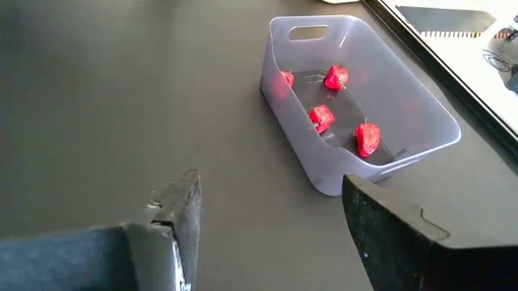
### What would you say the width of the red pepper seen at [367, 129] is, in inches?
It's about 1 in across.

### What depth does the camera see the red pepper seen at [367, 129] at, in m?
Maybe 0.31 m.

